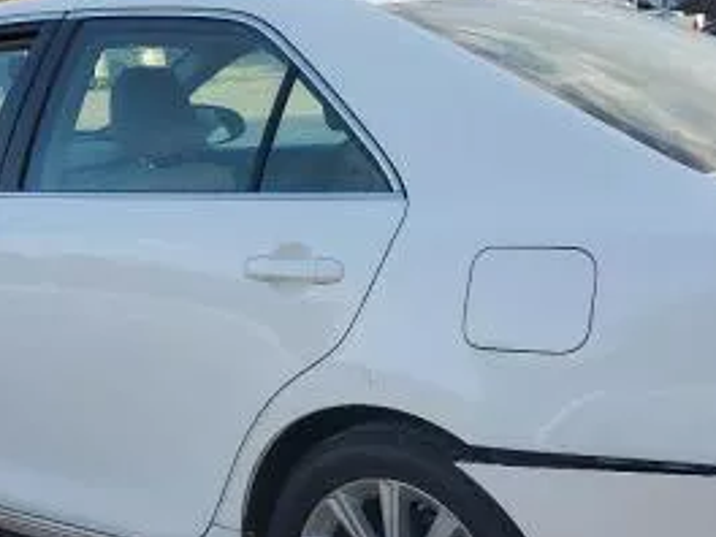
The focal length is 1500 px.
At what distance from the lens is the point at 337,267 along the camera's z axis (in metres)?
3.07

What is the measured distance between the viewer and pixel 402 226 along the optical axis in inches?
118

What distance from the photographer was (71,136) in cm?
376

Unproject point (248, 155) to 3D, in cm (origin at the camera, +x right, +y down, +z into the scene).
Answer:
(-25, -25, 339)

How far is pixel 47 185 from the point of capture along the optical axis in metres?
3.74

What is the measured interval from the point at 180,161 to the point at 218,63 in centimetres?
24

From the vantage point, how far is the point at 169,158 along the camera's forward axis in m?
3.59

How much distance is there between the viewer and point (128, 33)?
12.3 ft

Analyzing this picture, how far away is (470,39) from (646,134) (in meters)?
0.53

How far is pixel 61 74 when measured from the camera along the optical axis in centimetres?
383

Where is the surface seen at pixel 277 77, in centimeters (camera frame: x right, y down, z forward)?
(-18, -42, 341)

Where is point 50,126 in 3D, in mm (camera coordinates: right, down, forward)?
(-768, -351, 3798)

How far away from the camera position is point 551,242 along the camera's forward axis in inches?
110

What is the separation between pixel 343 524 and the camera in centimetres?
316
